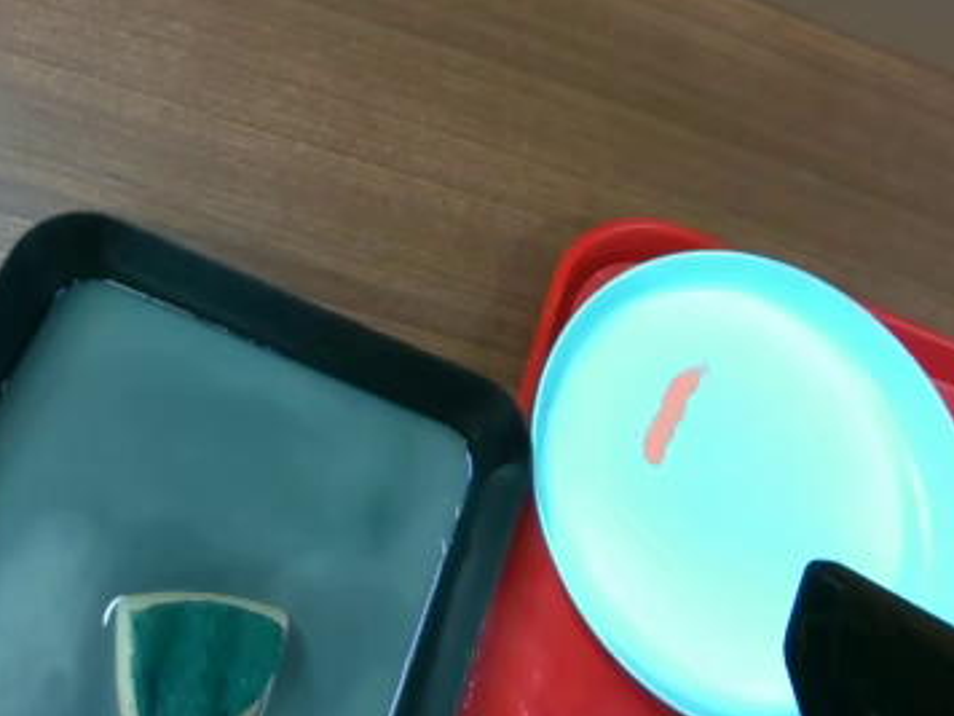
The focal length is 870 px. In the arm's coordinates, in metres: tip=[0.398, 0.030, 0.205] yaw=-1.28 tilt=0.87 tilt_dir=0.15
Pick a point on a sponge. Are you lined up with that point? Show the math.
Sponge: pixel (196, 674)
Going straight down, the gripper lands at: (245, 648)
Error right in the image ≈ -0.014 m
Error up in the image ≈ -0.007 m
Image right, in the arm's axes = (cos(yaw), sin(yaw)) = (cos(-1.28), sin(-1.28)) = (0.287, -0.958)
Image up, in the arm's axes = (-sin(yaw), cos(yaw)) = (0.958, 0.287)
Move = error right · image right + error up · image up = -0.014 · (0.287, -0.958) + (-0.007) · (0.958, 0.287) = (-0.011, 0.011) m
Goal = tip + move = (0.398, 0.030) + (-0.011, 0.011) = (0.387, 0.041) m
Length of the move = √((-0.011)² + 0.011²) = 0.016 m
Lined up (within 0.02 m)? 0.016 < 0.02, so yes
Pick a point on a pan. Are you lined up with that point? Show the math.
Pan: pixel (250, 299)
Going straight down, the gripper lands at: (245, 648)
Error right in the image ≈ -0.005 m
Error up in the image ≈ 0.117 m
Image right, in the arm's axes = (cos(yaw), sin(yaw)) = (cos(-1.28), sin(-1.28)) = (0.287, -0.958)
Image up, in the arm's axes = (-sin(yaw), cos(yaw)) = (0.958, 0.287)
Move = error right · image right + error up · image up = -0.005 · (0.287, -0.958) + 0.117 · (0.958, 0.287) = (0.111, 0.038) m
Goal = tip + move = (0.398, 0.030) + (0.111, 0.038) = (0.509, 0.068) m
Length of the move = √(0.111² + 0.038²) = 0.117 m
Lined up (within 0.02 m)? 0.117 ≥ 0.02, so no
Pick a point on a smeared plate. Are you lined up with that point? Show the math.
Smeared plate: pixel (786, 492)
Going straight down, the gripper lands at: (245, 648)
Error right in the image ≈ 0.212 m
Error up in the image ≈ 0.061 m
Image right, in the arm's axes = (cos(yaw), sin(yaw)) = (cos(-1.28), sin(-1.28)) = (0.287, -0.958)
Image up, in the arm's axes = (-sin(yaw), cos(yaw)) = (0.958, 0.287)
Move = error right · image right + error up · image up = 0.212 · (0.287, -0.958) + 0.061 · (0.958, 0.287) = (0.119, -0.186) m
Goal = tip + move = (0.398, 0.030) + (0.119, -0.186) = (0.517, -0.156) m
Length of the move = √(0.119² + (-0.186)²) = 0.221 m
Lined up (within 0.02 m)? 0.221 ≥ 0.02, so no
